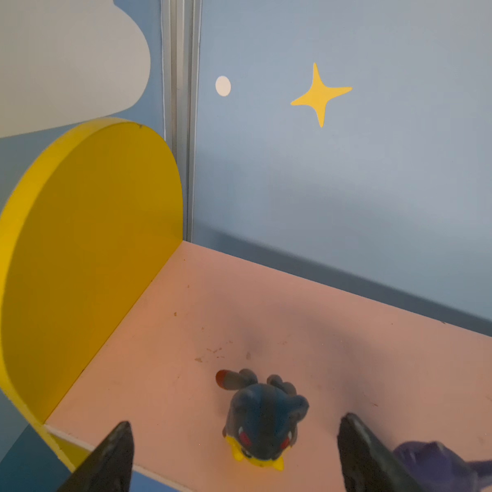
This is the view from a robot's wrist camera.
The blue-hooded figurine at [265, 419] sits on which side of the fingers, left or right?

Right

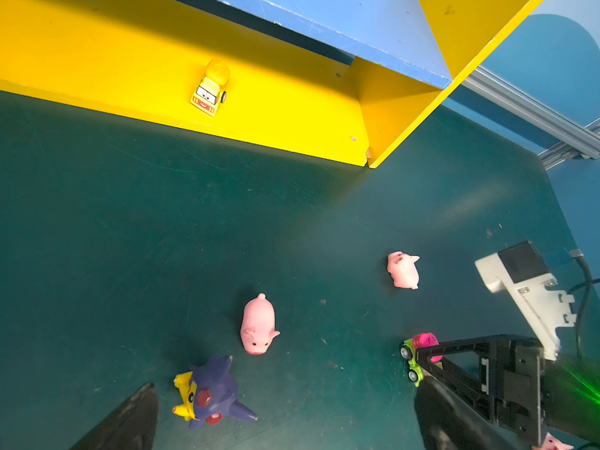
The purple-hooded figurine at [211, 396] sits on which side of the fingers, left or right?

Left

